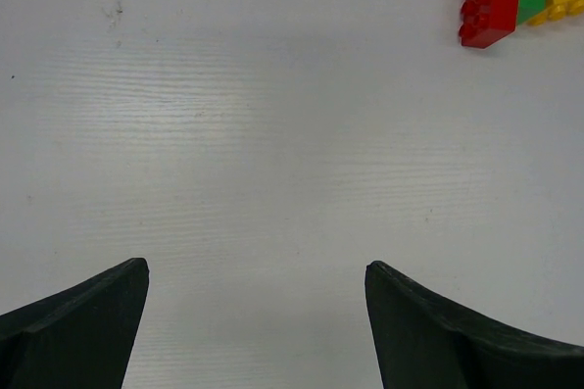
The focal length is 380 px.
to avoid bumping into the red lego at (490, 7), should the gripper go left or right?
[A] right [B] left
-> B
Moving left or right — which one takes the gripper toward the green brick at (531, 5)?
[A] left [B] right
-> B
